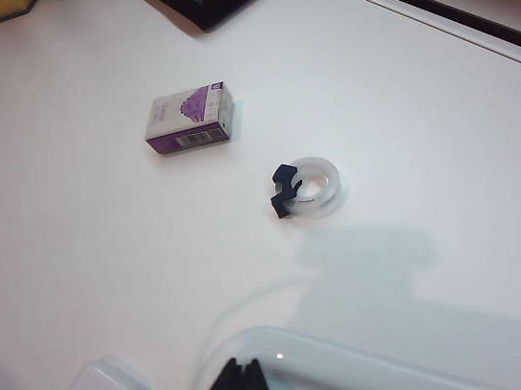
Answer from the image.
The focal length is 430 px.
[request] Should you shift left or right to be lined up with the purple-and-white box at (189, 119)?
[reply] Left
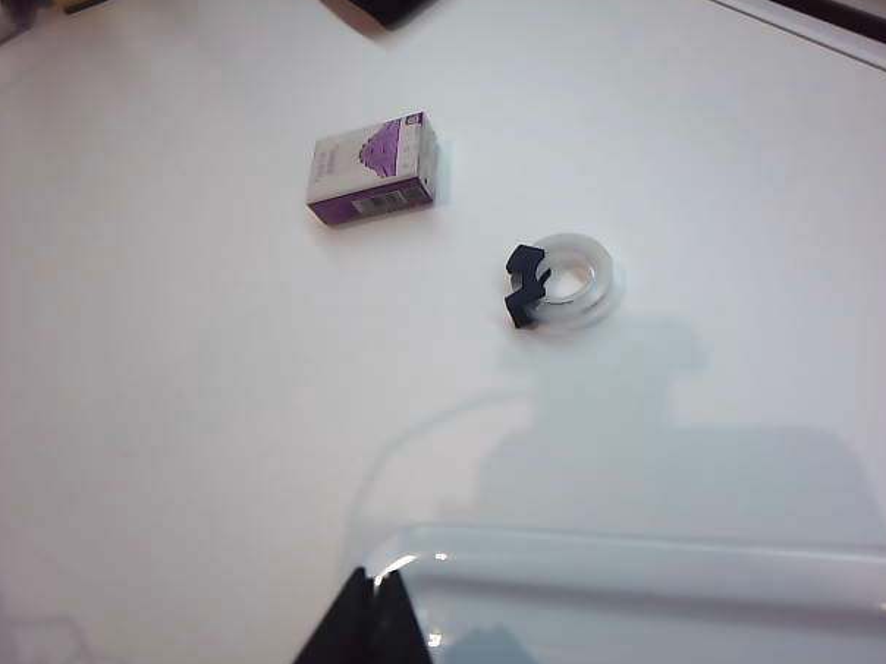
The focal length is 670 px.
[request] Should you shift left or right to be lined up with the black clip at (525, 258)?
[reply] Right
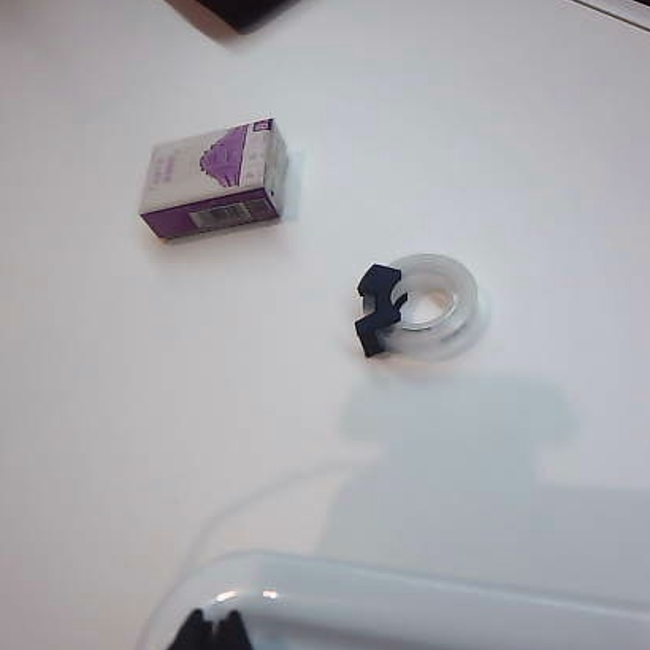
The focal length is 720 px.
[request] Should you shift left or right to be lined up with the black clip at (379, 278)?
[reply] Right
